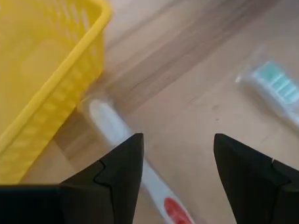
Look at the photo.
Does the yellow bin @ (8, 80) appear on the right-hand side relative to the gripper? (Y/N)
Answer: N
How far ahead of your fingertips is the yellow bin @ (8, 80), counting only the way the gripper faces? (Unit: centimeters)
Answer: ~4.5 cm
